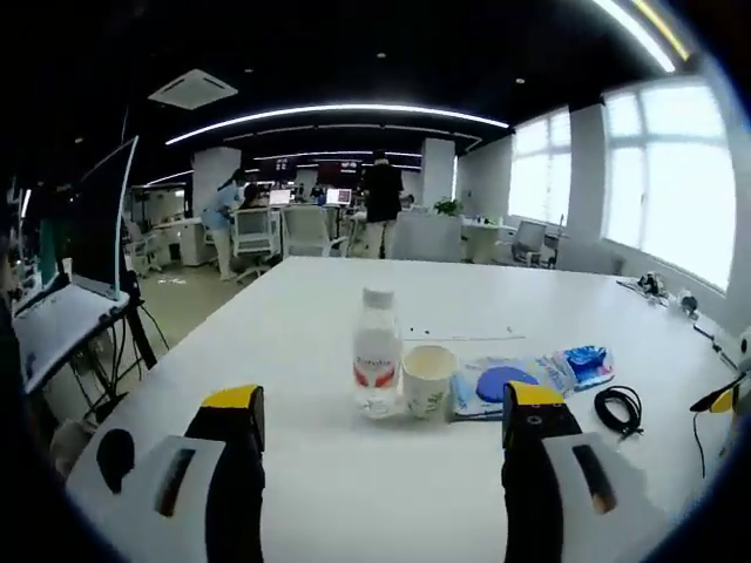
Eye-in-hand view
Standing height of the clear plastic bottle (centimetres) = 16.8
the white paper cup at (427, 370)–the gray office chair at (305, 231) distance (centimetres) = 220.4
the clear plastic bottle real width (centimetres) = 5.0
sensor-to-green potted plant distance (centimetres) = 355.8
